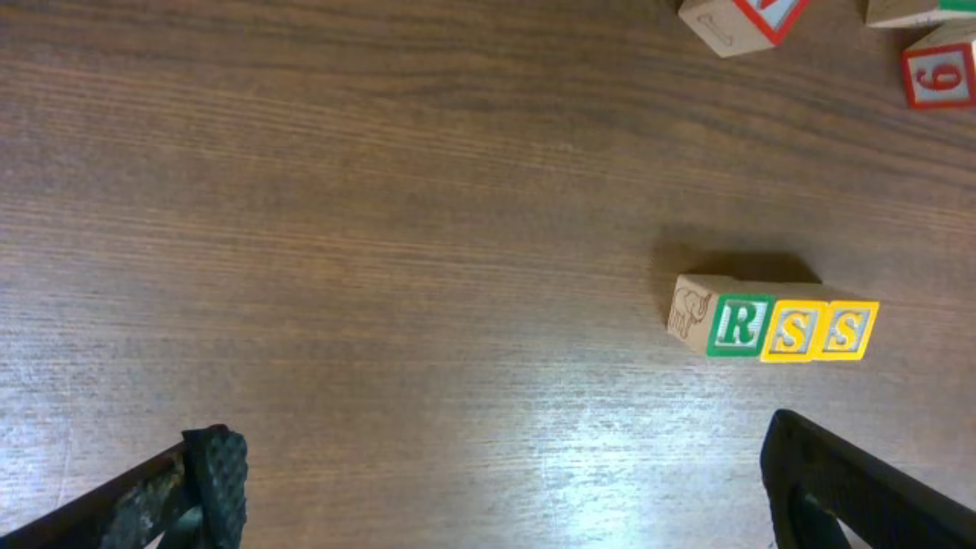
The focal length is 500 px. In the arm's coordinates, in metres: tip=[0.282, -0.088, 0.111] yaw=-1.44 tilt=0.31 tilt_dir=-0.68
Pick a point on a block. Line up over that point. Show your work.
Block: pixel (937, 60)
Spot straight below the gripper: (420, 285)
Offset right in the image ≈ 0.238 m
Offset up in the image ≈ 0.100 m
Image right, in the arm's axes = (cos(yaw), sin(yaw)) = (cos(-1.44), sin(-1.44)) = (0.130, -0.991)
Image up, in the arm's axes = (-sin(yaw), cos(yaw)) = (0.991, 0.130)
Move = offset right × image right + offset up × image up = 0.238 × (0.130, -0.991) + 0.100 × (0.991, 0.130) = (0.130, -0.223) m
New position = tip + move = (0.282, -0.088) + (0.130, -0.223) = (0.412, -0.311) m
Length of the move = √(0.130² + (-0.223)²) = 0.258 m
Lined up to begin with (within 0.02 m)? 0.258 ≥ 0.02, so no
